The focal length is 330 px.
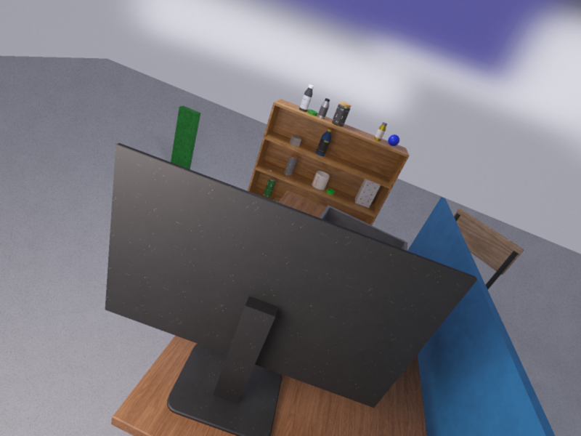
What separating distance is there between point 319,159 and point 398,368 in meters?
1.514

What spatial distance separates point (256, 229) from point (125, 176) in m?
0.219

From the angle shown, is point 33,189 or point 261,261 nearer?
point 261,261

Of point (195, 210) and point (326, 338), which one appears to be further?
point (326, 338)

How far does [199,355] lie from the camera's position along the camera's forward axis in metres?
0.745

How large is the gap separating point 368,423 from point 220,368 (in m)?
0.364

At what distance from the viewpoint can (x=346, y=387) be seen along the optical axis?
64.6 centimetres

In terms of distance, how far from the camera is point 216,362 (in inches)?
29.31

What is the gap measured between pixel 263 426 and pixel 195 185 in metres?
0.509

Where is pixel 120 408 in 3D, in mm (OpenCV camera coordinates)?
(-320, 360, 614)

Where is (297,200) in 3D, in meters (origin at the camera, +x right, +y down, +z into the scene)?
(0.034, -0.085, 1.619)

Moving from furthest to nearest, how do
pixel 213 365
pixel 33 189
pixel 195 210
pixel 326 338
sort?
pixel 33 189, pixel 213 365, pixel 326 338, pixel 195 210

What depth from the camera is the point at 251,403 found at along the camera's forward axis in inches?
27.22

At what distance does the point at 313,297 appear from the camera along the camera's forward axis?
555mm

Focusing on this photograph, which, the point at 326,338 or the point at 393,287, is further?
the point at 326,338

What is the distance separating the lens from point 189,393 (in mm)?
668

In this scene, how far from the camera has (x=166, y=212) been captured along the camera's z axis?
0.522m

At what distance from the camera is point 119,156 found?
0.490 metres

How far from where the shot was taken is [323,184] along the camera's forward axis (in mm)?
2112

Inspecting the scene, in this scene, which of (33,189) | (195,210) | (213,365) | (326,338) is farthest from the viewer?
(33,189)

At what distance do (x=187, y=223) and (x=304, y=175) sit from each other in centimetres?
175.4

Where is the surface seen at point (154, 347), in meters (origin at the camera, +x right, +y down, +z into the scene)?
(-0.646, 0.615, 1.543)

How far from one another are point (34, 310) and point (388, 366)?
64.78 inches
